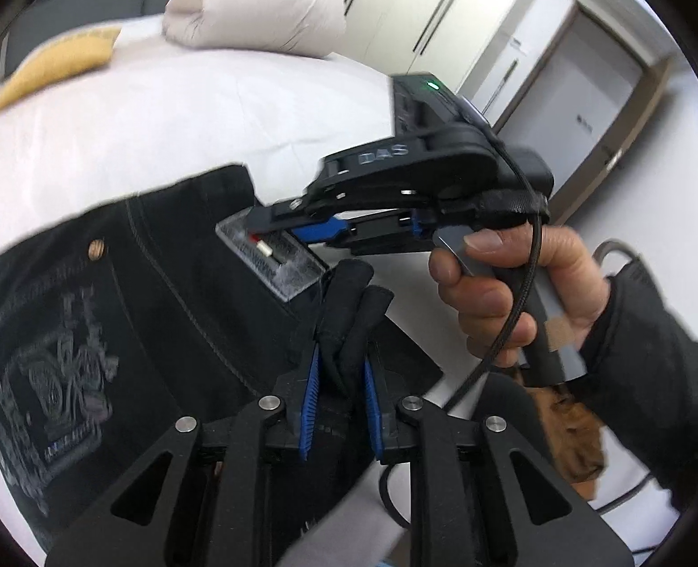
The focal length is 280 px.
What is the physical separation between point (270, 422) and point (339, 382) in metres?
0.056

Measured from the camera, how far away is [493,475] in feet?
0.162

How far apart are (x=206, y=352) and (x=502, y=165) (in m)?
0.204

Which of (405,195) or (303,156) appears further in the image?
(303,156)

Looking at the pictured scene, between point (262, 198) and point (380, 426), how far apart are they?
252 mm

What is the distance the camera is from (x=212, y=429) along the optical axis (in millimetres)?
68

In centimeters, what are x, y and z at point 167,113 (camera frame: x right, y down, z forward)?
(-28.7, -27.2, 30.6)

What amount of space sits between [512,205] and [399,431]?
12.2 centimetres

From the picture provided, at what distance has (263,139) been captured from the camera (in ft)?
1.115

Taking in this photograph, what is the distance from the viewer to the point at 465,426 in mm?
75

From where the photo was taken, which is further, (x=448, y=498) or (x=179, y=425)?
(x=179, y=425)

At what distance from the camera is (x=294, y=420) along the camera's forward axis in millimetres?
73

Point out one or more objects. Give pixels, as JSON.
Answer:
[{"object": "bed", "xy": [191, 103]}, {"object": "rolled duvet", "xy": [258, 14]}, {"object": "yellow pillow", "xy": [57, 67]}, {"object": "pants", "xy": [147, 283]}]

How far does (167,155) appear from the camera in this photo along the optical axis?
253 mm

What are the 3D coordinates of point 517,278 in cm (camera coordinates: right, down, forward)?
(9.7, -0.3, 13.7)

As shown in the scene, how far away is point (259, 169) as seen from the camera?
294 mm

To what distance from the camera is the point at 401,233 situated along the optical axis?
18.3cm

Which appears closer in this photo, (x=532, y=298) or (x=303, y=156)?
(x=532, y=298)
